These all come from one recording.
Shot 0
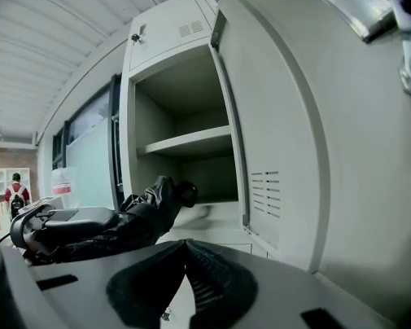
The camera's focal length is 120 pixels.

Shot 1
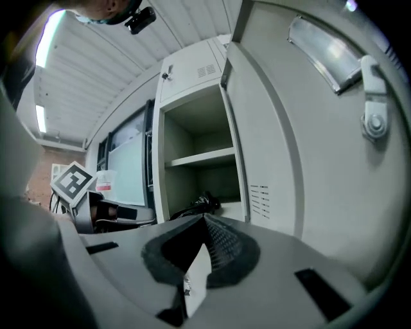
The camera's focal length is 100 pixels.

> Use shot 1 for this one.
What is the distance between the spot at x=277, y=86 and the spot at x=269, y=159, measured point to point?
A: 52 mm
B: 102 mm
B
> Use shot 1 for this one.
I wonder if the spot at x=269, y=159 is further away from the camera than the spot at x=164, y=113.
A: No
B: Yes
A
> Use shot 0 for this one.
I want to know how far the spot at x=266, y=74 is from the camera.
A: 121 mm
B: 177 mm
A
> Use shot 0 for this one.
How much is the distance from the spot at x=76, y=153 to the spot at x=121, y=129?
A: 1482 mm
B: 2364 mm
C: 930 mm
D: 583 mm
B
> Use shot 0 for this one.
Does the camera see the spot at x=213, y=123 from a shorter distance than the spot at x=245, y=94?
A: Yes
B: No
B
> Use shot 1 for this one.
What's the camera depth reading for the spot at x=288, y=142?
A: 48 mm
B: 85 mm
B
